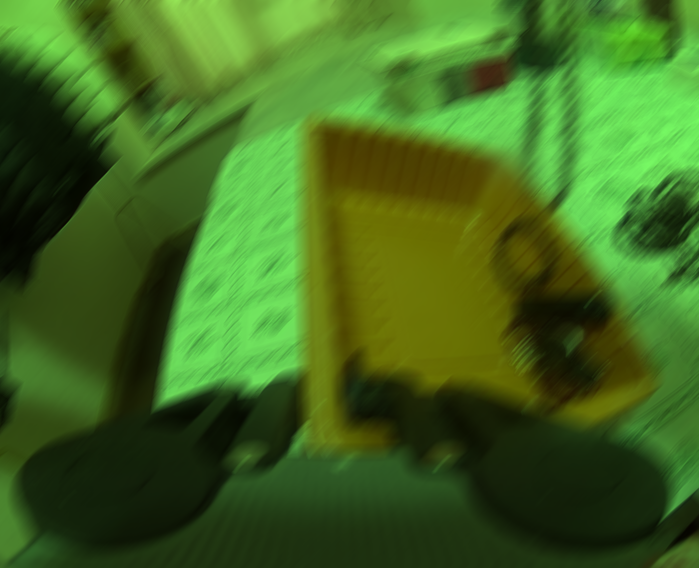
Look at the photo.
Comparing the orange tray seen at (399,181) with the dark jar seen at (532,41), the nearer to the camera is the orange tray.
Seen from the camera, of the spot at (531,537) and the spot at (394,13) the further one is the spot at (394,13).
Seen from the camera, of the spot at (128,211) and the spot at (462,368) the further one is the spot at (128,211).
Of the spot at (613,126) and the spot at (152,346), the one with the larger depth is the spot at (152,346).
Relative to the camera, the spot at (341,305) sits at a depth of 22 centimeters.
